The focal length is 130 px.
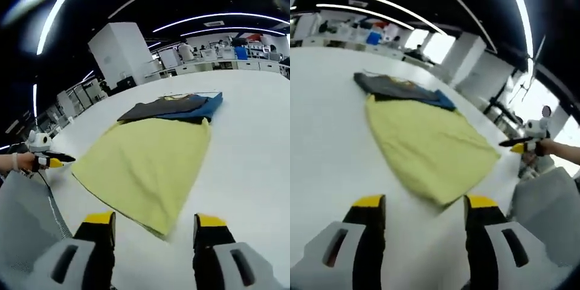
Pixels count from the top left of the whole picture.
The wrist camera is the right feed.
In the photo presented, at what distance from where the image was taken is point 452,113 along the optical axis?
43.5 cm

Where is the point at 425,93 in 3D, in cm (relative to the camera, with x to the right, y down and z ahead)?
(-3.2, -18.8, 44.1)

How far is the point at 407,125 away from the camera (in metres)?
0.236

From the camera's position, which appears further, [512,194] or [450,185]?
[512,194]

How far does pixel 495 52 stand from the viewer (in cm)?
353.5

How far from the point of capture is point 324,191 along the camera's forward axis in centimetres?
8.2

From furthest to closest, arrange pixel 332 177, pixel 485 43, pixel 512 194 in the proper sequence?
pixel 485 43 > pixel 512 194 > pixel 332 177

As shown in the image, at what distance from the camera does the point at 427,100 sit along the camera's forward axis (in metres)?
0.394

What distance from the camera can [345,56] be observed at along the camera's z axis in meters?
0.402

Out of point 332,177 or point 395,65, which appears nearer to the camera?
point 332,177

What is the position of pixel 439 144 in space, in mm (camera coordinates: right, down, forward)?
(8, -2, 247)

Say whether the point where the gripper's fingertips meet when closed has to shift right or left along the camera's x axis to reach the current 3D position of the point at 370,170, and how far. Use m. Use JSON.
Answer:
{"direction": "left", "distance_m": 0.060}

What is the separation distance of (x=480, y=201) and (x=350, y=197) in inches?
4.67

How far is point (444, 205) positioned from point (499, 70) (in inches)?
207.06

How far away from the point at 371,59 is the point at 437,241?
828 mm

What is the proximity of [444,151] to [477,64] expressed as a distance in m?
5.486

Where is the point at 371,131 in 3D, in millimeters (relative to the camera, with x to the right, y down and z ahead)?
(-96, -21, 178)

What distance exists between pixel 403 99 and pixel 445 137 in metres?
0.150

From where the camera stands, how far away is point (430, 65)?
8.344 feet

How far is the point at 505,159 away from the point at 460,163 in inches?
11.11

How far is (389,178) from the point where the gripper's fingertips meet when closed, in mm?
43

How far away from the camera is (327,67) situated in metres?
0.246

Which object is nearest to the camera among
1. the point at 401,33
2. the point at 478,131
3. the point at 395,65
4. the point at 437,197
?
the point at 437,197

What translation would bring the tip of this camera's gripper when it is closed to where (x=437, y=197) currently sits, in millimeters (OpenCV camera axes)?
(17, 19, 27)

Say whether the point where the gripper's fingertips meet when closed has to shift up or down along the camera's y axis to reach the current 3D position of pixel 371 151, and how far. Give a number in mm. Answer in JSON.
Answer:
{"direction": "up", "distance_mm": 38}

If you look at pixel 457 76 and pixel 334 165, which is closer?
pixel 334 165

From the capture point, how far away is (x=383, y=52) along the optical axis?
1.733 m
